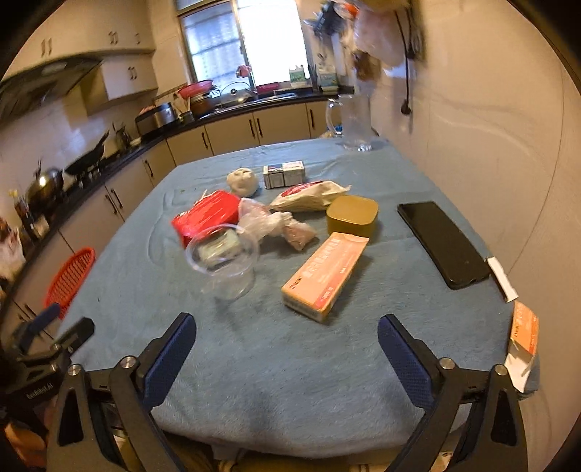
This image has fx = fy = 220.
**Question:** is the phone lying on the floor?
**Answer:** no, it's on the table

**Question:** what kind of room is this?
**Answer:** a kitchen

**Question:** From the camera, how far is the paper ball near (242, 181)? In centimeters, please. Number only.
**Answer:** 38.1

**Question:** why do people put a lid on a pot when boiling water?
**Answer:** it keeps the heat in so the water boils faster.

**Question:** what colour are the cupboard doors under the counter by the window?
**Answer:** beige

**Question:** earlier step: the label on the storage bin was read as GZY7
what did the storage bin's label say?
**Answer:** GZY7

